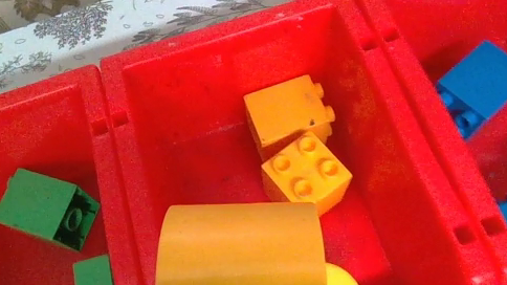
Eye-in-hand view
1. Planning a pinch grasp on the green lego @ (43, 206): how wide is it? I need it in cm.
3.1 cm
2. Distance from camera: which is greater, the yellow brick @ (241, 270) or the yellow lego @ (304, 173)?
The yellow lego
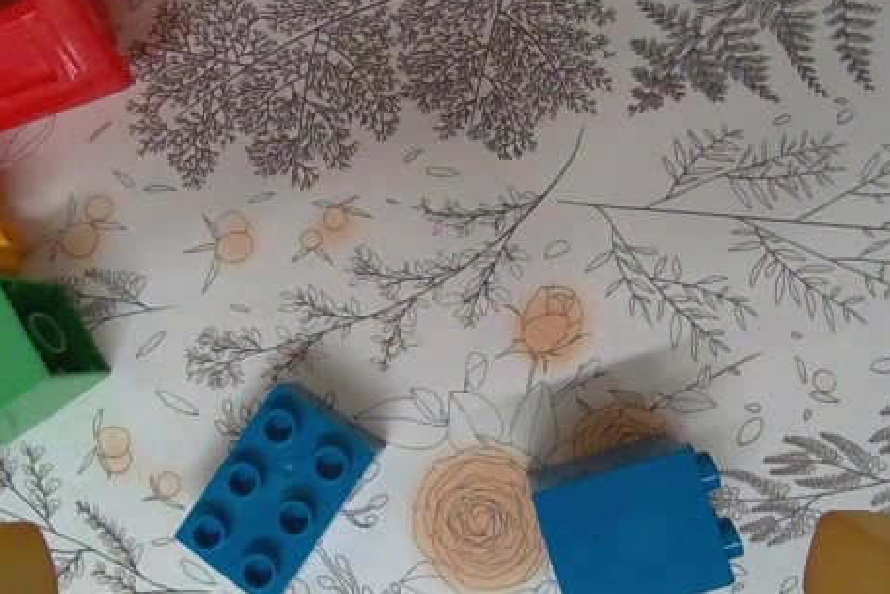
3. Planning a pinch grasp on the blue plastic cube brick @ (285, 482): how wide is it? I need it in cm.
3.1 cm
